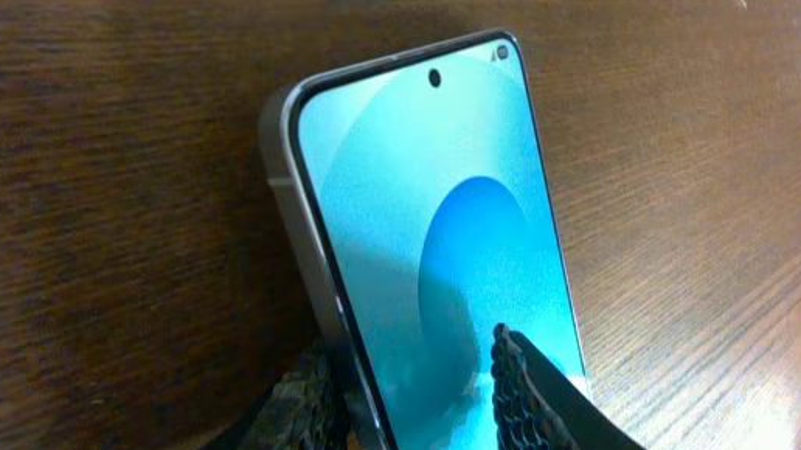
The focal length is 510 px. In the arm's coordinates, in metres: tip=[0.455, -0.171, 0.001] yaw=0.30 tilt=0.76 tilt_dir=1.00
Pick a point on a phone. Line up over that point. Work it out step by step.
Phone: at (401, 152)
Spot straight below the gripper: (419, 357)
Error right in the image ≈ -0.006 m
Error up in the image ≈ 0.038 m
Image right, in the arm's axes = (cos(yaw), sin(yaw)) = (cos(0.30), sin(0.30)) = (0.955, 0.296)
Image up, in the arm's axes = (-sin(yaw), cos(yaw)) = (-0.296, 0.955)
Move = error right * image right + error up * image up = -0.006 * (0.955, 0.296) + 0.038 * (-0.296, 0.955) = (-0.017, 0.035) m
Target = tip + move = (0.455, -0.171) + (-0.017, 0.035) = (0.438, -0.136) m
Distance to move = sqrt((-0.017)^2 + 0.035^2) = 0.039 m
Already lined up (within 0.02 m)? 0.039 >= 0.02, so no
